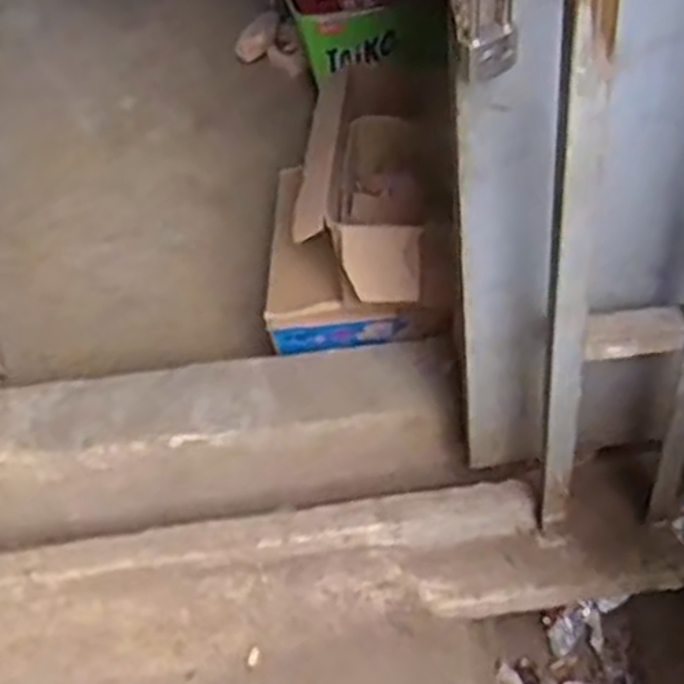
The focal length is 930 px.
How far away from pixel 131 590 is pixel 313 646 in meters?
0.279

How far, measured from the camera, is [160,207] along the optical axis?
215.6cm

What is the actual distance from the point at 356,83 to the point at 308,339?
66.3 centimetres

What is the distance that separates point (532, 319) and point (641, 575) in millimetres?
520

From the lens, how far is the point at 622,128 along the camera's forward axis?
0.951 m

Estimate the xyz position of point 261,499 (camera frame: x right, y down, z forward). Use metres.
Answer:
(-0.117, 0.246, 1.517)

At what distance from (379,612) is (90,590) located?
422 millimetres

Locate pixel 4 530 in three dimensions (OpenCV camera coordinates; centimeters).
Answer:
(-50.1, 28.5, 155.3)

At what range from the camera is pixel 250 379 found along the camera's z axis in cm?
156.8

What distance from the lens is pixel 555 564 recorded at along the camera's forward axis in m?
1.454

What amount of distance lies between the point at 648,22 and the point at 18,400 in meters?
1.106

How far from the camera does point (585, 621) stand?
64.82 inches

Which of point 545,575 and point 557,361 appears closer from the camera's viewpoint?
point 557,361

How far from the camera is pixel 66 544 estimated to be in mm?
1493

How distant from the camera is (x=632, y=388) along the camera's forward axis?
1.381 metres

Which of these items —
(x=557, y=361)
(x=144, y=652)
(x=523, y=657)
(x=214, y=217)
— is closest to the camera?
(x=557, y=361)

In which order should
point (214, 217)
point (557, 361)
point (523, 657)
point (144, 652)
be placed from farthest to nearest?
1. point (214, 217)
2. point (523, 657)
3. point (144, 652)
4. point (557, 361)

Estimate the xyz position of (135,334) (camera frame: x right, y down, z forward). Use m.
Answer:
(-0.384, -0.017, 1.898)

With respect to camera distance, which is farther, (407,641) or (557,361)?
(407,641)

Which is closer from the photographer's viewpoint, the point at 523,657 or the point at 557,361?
the point at 557,361

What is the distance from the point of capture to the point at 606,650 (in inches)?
63.62

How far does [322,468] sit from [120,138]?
1.119 meters

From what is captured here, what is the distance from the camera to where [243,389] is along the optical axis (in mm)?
1563
